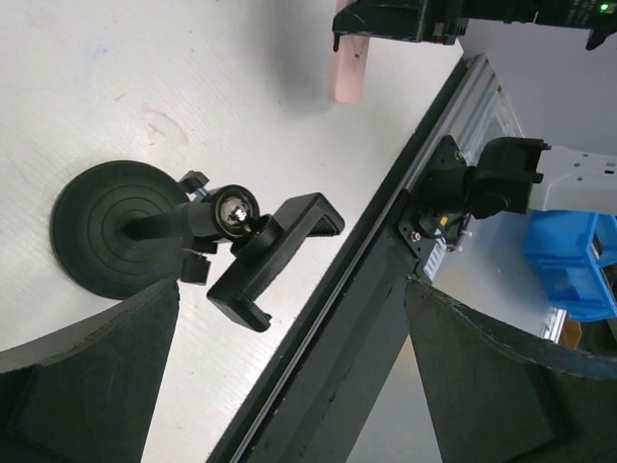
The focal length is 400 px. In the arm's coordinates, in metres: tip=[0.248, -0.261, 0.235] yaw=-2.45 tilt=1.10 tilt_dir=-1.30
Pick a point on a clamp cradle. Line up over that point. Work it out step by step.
Clamp cradle: at (273, 258)
Spot straight below the gripper: (238, 284)
Error right in the picture: about 0.015 m
Error up in the picture: about 0.011 m
Picture right, in the arm's axes = (cos(yaw), sin(yaw)) = (cos(-2.45), sin(-2.45)) = (-0.770, -0.638)
Picture up, in the arm's axes = (-sin(yaw), cos(yaw)) = (0.638, -0.770)
Move = error right * picture right + error up * picture up = 0.015 * (-0.770, -0.638) + 0.011 * (0.638, -0.770) = (-0.005, -0.018) m
New position = tip + move = (0.248, -0.261) + (-0.005, -0.018) = (0.243, -0.279) m
Distance to move = sqrt((-0.005)^2 + (-0.018)^2) = 0.019 m
Lined up to begin with (within 0.02 m)? 0.019 < 0.02, so yes
